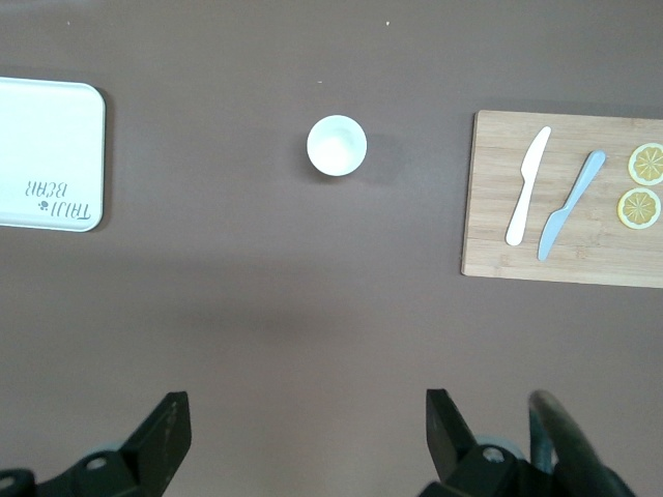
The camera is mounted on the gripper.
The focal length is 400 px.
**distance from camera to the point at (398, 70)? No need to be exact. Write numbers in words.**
twenty-three inches

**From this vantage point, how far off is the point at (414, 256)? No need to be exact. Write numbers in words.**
twenty-four inches

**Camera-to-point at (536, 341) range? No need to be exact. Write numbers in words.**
twenty-four inches

